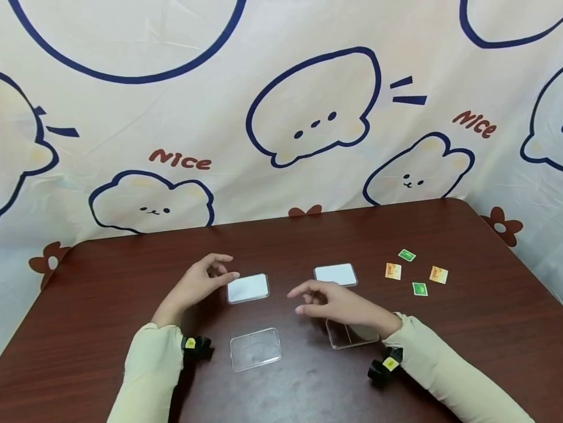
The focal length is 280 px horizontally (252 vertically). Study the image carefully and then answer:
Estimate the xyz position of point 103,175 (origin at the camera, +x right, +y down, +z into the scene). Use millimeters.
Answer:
(-323, -72, 538)

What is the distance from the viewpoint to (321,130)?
563mm

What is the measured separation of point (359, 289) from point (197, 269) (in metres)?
0.307

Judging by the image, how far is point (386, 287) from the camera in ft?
1.765

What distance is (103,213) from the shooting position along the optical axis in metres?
0.622

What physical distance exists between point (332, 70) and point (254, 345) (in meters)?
0.527

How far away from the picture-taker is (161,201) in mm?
621

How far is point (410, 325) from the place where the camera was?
0.370 m

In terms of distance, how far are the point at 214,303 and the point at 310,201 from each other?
330mm

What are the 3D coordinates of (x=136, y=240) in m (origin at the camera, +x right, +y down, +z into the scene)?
(-0.346, 0.077, 0.701)

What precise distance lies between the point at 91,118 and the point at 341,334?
55.6 cm

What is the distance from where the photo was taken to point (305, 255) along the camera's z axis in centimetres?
61.3

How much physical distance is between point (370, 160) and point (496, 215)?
35.9 centimetres

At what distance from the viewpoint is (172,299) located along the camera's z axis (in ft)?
1.451

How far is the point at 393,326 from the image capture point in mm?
379

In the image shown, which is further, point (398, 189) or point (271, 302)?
point (398, 189)

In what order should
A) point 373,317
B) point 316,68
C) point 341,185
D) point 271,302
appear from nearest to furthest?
point 373,317 → point 316,68 → point 271,302 → point 341,185

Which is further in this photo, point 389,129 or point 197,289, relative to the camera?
point 389,129

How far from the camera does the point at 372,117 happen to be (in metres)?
0.558

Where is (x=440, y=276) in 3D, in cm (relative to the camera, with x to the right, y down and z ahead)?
(32.2, 14.6, 54.2)

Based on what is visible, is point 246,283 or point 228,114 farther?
point 246,283

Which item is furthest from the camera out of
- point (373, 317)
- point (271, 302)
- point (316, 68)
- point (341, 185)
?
point (341, 185)

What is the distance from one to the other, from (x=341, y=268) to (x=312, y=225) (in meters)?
0.164
